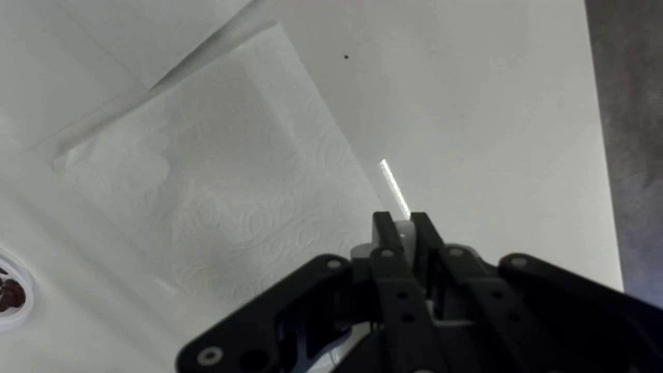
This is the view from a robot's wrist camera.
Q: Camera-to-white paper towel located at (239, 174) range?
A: About 258 millimetres.
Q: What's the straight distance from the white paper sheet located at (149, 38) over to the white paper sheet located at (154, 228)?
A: About 137 millimetres.
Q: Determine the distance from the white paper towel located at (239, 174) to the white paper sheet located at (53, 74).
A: About 120 millimetres.
